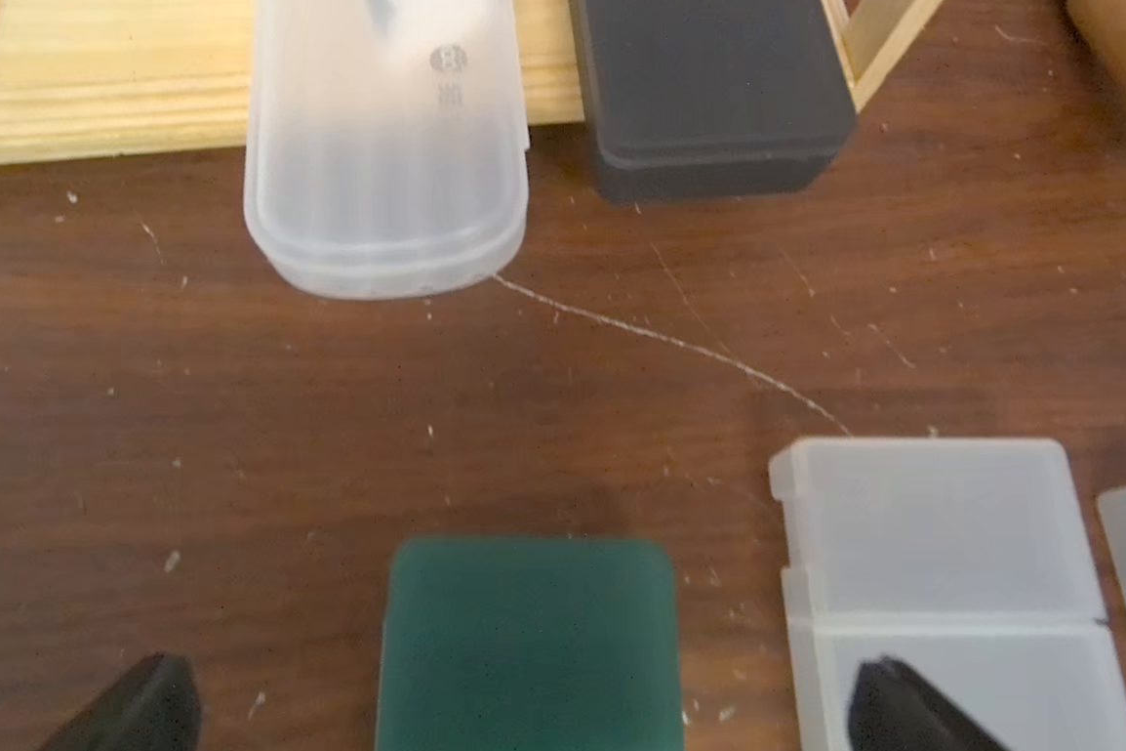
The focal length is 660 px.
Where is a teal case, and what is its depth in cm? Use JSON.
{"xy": [530, 691], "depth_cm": 14.7}
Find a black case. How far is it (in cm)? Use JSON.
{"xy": [712, 76], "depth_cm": 17.8}
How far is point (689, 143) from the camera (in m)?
0.171
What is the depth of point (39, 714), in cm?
15.9
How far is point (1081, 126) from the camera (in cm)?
23.5
